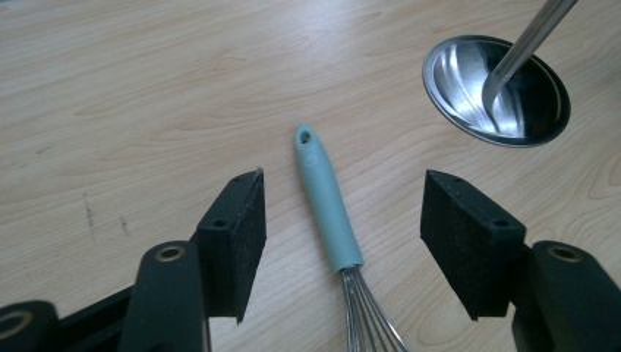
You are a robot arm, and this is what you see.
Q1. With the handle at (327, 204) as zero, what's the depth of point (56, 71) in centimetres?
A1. 7.0 centimetres.

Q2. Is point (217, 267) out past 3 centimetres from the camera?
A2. Yes.

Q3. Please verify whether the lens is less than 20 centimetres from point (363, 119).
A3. No.

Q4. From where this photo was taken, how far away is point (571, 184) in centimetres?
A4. 27.1 centimetres.

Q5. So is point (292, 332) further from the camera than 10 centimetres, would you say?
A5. Yes.

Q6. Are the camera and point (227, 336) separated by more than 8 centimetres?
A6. Yes.

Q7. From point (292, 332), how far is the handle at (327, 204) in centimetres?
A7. 8.6 centimetres.

